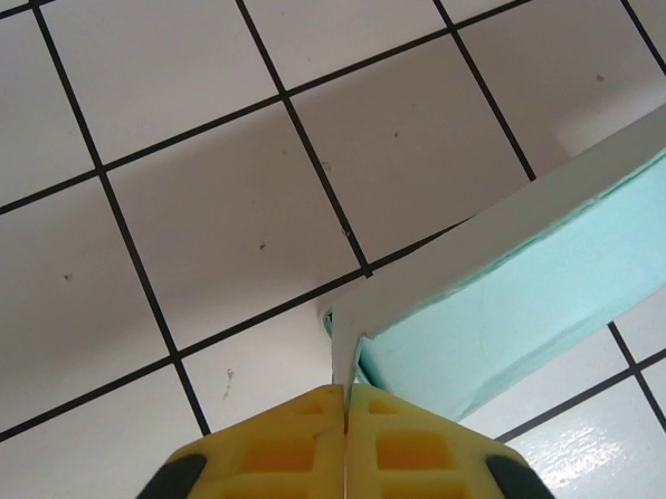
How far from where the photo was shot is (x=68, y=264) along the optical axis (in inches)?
8.37

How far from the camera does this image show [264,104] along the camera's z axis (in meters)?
0.229

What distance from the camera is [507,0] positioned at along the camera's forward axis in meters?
0.243

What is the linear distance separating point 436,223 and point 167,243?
134mm

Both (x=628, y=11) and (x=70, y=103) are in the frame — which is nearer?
(x=70, y=103)

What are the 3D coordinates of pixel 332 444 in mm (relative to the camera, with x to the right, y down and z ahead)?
(0, 30, 67)

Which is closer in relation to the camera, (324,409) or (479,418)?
(324,409)

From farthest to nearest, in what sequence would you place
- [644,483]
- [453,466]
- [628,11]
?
[628,11] → [644,483] → [453,466]

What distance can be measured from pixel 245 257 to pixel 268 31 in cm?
12.2

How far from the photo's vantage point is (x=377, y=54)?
0.235 meters

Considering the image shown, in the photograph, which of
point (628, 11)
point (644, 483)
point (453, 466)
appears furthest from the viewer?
point (628, 11)

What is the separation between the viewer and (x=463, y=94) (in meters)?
0.234

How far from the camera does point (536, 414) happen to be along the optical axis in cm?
20.9

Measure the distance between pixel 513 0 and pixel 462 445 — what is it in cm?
25.8

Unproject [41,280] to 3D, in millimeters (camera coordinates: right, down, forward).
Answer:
(-139, 15, 211)

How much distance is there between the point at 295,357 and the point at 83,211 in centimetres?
12.6

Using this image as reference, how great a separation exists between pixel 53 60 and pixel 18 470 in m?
0.199

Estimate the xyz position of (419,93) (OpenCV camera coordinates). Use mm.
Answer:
(46, -83, 233)

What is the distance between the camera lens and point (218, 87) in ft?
0.752

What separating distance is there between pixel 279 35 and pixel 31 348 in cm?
19.9

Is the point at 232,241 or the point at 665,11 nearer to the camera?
the point at 232,241

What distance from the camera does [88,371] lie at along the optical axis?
20.6 centimetres

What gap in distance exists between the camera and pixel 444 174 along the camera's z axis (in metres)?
0.227
